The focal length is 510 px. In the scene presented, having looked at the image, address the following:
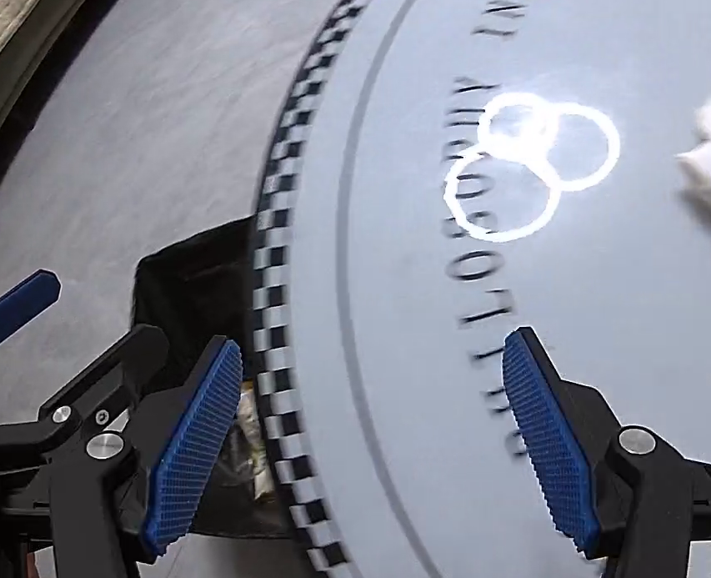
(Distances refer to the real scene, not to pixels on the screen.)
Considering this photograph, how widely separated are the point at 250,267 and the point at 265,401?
0.080 m

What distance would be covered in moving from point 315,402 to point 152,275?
462 mm

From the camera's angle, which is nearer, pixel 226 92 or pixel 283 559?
pixel 283 559

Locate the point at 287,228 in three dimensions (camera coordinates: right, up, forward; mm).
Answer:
(-40, 35, 296)

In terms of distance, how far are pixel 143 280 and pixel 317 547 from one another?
495 millimetres

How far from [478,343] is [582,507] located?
165 mm

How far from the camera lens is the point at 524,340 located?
0.361 feet

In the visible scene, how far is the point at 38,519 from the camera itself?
70 mm

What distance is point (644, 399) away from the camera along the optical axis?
7.66 inches

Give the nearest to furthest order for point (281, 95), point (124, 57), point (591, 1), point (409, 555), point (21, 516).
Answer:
1. point (21, 516)
2. point (409, 555)
3. point (591, 1)
4. point (281, 95)
5. point (124, 57)

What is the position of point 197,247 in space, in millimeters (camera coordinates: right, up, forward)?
(-194, 48, 609)

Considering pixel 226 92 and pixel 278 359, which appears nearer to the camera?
pixel 278 359

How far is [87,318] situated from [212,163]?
16.77 inches

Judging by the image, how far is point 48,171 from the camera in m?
1.251

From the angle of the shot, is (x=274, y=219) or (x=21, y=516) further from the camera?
(x=274, y=219)

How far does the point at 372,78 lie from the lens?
0.305 meters

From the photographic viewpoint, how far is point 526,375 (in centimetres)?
10.7

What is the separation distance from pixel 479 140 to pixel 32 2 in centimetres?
156.2

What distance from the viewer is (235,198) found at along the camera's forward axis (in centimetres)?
90.2

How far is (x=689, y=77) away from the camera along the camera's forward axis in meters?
0.219

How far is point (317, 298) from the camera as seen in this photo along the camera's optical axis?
275 millimetres

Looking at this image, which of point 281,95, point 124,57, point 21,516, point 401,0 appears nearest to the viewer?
point 21,516

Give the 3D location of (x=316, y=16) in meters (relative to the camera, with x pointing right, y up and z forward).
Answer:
(-0.087, 0.573, 0.974)
